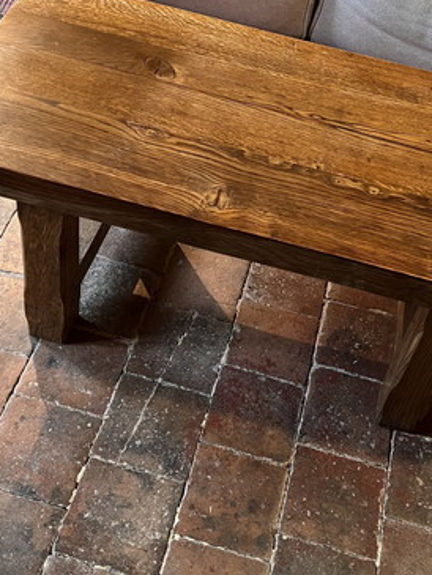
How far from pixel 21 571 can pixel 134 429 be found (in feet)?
0.97

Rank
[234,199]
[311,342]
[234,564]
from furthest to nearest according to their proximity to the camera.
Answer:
[311,342] > [234,564] > [234,199]

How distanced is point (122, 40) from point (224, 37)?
193 mm

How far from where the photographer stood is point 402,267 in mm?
1105

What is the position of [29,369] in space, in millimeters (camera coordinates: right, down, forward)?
(-354, 152, 1554)

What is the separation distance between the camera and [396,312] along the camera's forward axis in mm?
1725

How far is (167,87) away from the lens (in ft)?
4.31

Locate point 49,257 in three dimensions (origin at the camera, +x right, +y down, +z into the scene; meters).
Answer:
(-0.29, -0.06, 1.41)

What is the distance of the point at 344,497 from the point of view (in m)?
1.45

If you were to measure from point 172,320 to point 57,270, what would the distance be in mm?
319

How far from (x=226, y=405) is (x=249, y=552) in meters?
0.28

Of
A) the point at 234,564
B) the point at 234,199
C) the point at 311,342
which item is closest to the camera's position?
the point at 234,199

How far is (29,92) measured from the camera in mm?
1258

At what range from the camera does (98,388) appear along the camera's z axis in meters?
1.54

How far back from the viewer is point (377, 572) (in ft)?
4.51

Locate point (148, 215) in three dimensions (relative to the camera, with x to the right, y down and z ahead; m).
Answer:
(-0.10, -0.11, 1.15)

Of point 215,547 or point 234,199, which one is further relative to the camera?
point 215,547

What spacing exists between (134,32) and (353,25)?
0.93 metres

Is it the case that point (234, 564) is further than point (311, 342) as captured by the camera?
No

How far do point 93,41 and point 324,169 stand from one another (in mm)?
482

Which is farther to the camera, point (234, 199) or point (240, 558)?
point (240, 558)

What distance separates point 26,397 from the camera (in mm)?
1517

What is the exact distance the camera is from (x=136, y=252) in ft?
5.79
